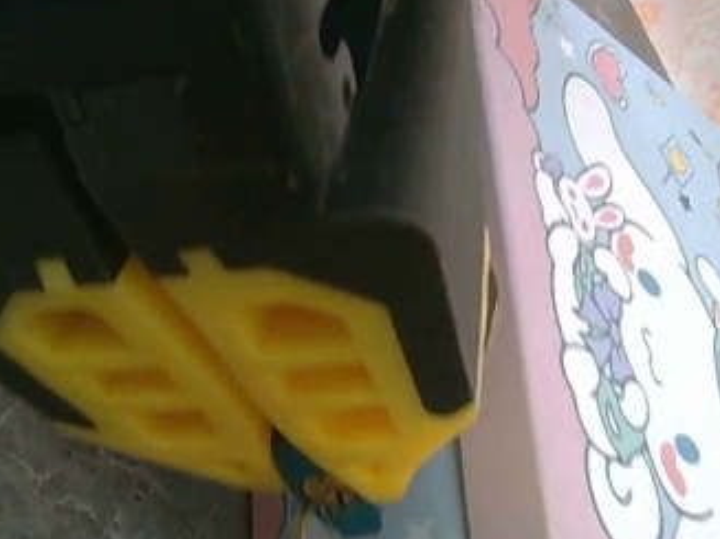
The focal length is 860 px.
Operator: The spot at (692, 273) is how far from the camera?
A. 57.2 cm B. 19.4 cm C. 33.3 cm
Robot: B. 19.4 cm
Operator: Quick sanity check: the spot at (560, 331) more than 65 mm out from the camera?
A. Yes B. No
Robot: A. Yes
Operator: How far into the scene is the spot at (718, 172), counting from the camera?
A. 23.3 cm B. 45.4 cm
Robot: A. 23.3 cm
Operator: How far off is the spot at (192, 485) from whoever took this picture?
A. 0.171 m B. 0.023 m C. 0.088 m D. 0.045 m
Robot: A. 0.171 m
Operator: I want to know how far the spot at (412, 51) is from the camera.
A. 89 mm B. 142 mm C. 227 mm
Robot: A. 89 mm
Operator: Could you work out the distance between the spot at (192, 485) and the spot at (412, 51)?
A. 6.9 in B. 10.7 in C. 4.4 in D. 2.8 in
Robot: C. 4.4 in
